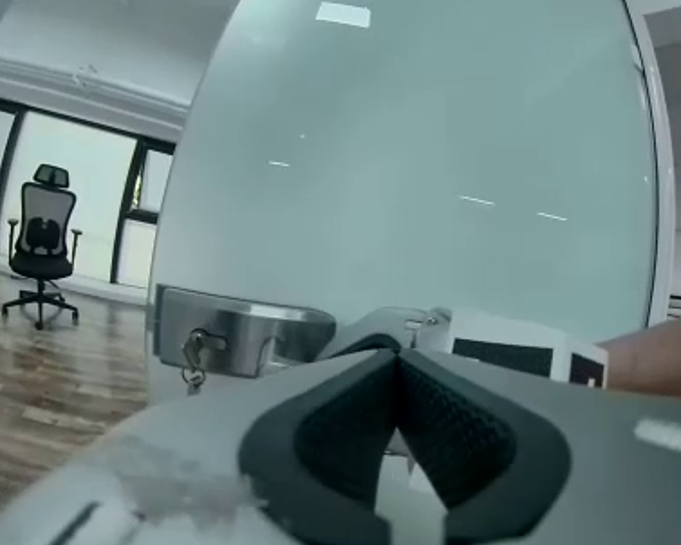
Give me the depth of the lock plate at column 224, row 331. [cm] Number only.
25.8
Quick one: depth of the point at column 401, row 341? [cm] Number only.
18.6
How far into the scene is the point at column 631, row 248, counting from the camera? [cm] Number only.
33.4
how far is the lock plate at column 224, row 331 from the point at column 401, row 341 in real life
[cm] Number only.
16.6
